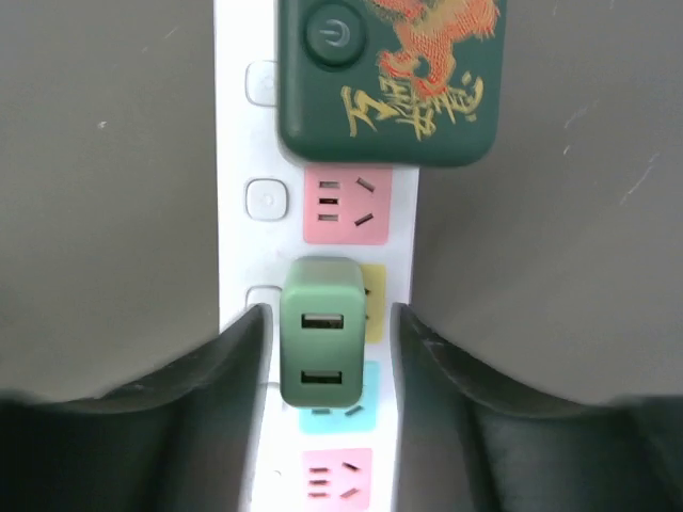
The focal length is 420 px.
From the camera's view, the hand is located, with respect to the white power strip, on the right.
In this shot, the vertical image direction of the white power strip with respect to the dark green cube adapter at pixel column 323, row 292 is up.
